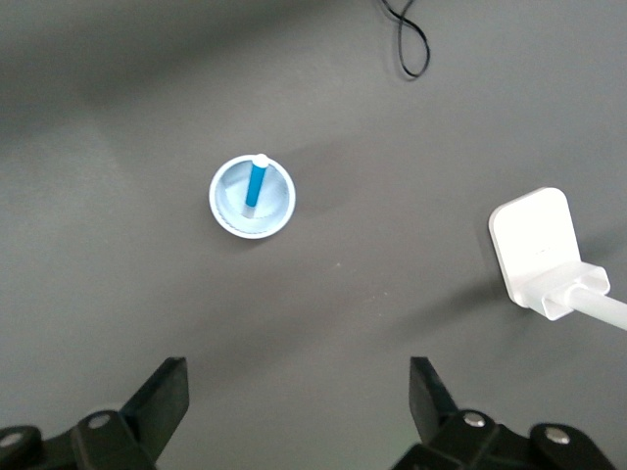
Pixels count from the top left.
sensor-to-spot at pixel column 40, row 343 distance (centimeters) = 51
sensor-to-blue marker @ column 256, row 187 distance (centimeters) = 43
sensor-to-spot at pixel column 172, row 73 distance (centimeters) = 46
